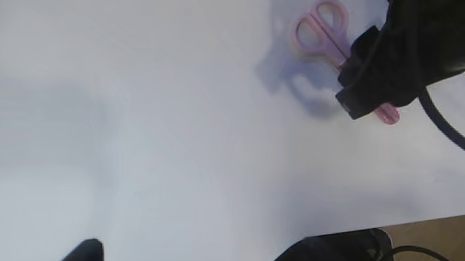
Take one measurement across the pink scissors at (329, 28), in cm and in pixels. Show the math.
Actual span: about 5.1 cm
Endpoints: (311, 56), (344, 7)
Apparent span = sqrt((344 - 311)^2 + (56 - 7)^2) = 59 px
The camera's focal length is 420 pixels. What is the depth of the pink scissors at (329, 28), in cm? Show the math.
Depth = focal length * actual span / apparent span = 420 * 5.1 / 59 = 36.3 cm
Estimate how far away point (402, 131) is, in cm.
36.7
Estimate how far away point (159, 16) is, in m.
0.35
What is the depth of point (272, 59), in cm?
35.7
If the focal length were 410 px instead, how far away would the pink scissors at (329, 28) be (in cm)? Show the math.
Depth = focal length * actual span / apparent span = 410 * 5.1 / 59 = 35.4 cm
